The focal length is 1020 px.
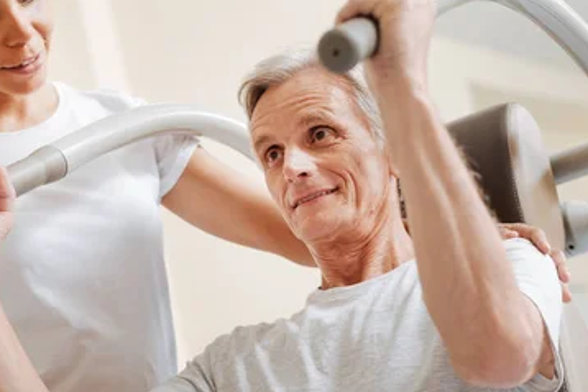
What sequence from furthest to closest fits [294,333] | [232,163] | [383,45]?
1. [232,163]
2. [294,333]
3. [383,45]

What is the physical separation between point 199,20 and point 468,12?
122 cm

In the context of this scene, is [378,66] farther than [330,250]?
No

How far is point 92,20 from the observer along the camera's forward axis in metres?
4.38

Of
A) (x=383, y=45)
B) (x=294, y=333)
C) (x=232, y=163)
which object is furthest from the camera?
(x=232, y=163)

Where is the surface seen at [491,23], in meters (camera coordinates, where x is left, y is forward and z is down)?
(-0.73, 3.77, -0.63)

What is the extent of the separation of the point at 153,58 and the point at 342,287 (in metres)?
3.25

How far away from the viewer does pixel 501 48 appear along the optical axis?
3.75 m

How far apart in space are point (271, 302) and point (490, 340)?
9.88ft

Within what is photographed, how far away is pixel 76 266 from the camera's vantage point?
1458 millimetres

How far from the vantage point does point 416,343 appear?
47.9 inches

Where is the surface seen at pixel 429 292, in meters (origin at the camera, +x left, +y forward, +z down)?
(-0.14, 1.02, 0.10)

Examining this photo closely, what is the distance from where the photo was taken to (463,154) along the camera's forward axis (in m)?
1.42

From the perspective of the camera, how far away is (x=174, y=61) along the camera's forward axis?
4411mm

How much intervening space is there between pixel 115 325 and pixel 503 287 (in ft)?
2.18

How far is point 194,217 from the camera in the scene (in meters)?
1.67

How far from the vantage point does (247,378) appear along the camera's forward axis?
1351 mm

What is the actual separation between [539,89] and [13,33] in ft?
9.00

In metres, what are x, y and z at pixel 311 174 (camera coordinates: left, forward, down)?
(-0.02, 1.33, -0.03)

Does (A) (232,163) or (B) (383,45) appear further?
(A) (232,163)

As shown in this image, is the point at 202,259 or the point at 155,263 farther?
the point at 202,259

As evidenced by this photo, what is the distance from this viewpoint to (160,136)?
63.3 inches

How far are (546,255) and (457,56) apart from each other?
263 centimetres
